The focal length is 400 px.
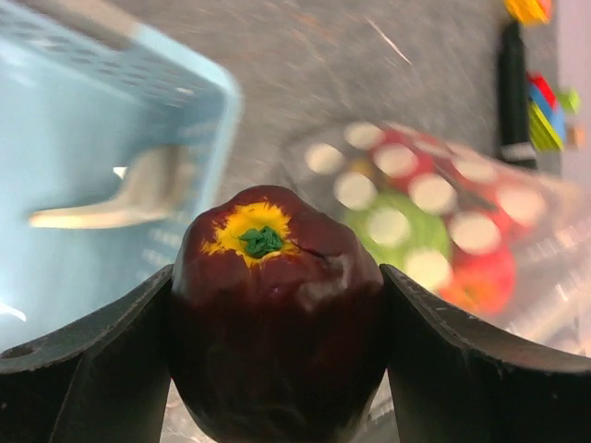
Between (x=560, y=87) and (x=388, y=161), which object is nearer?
(x=388, y=161)

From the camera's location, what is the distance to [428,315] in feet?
0.315

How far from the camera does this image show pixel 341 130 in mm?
385

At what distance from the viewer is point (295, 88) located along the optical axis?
1.164ft

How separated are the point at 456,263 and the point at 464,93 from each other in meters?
0.296

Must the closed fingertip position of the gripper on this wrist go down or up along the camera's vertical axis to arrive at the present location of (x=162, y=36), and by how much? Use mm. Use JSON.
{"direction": "up", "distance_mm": 116}

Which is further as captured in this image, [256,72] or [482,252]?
[256,72]

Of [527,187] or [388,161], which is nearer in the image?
[527,187]

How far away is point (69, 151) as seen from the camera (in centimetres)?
25.7

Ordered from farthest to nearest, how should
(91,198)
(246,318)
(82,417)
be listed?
(91,198) → (246,318) → (82,417)

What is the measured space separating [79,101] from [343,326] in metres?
0.243

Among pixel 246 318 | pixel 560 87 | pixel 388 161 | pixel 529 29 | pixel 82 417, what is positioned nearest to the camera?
pixel 82 417

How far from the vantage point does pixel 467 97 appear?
49.4 centimetres

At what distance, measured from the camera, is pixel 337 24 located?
1.229 ft

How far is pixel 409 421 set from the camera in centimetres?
10.9

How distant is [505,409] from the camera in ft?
0.204

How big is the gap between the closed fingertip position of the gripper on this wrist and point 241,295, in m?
0.053

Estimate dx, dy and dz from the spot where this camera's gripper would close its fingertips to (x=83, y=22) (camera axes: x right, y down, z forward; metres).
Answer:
(-0.100, -0.118, 0.046)

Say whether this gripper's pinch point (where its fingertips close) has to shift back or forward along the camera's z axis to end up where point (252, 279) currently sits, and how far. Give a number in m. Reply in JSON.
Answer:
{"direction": "back", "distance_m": 0.050}

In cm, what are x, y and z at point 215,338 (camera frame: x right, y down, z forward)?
(-2.0, 2.9, 9.9)

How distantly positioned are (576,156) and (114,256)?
71.6cm

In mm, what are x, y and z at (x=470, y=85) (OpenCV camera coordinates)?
(216, -168, 496)

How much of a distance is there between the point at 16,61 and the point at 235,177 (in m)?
0.163

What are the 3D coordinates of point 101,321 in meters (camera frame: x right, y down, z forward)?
(-0.045, 0.023, 0.091)

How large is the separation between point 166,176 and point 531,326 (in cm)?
24.1

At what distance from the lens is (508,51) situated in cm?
50.7

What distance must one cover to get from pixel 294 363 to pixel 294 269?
0.075 ft
